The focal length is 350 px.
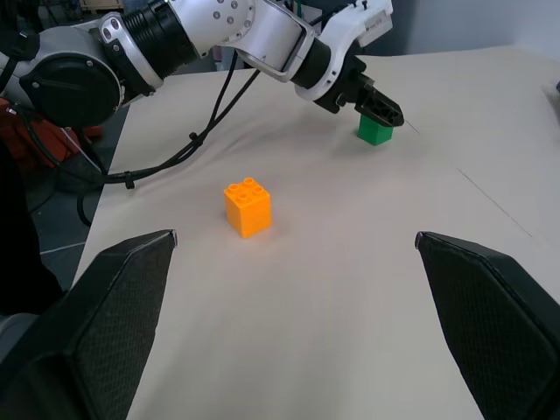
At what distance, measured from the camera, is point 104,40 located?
0.276 m

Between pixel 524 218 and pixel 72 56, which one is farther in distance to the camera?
pixel 524 218

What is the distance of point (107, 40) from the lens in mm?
275

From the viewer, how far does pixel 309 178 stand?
0.369 metres

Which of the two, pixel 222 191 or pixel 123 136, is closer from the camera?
pixel 222 191

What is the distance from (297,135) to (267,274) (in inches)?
8.98

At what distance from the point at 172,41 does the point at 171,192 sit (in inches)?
5.71

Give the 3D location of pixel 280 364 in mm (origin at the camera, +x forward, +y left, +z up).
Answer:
(213, -3, -97)

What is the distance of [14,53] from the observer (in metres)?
0.247

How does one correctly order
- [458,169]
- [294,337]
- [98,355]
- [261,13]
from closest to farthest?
[98,355], [294,337], [261,13], [458,169]

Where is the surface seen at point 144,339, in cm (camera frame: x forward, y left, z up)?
(7.8, 3.0, -2.9)

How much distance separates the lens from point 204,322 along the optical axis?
0.239 meters

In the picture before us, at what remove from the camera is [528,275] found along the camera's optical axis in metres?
0.068

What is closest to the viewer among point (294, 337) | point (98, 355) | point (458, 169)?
point (98, 355)

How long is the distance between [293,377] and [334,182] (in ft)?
0.692

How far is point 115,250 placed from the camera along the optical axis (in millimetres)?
76

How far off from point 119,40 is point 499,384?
31.8cm

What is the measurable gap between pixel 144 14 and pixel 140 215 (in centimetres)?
17.5

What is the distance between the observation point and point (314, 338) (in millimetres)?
226

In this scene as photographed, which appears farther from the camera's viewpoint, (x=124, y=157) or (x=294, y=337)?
(x=124, y=157)

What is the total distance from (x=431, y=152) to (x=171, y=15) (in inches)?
12.43

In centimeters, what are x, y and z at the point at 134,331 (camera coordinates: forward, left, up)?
(7.2, 3.0, -2.6)

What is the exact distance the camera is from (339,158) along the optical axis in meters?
0.401
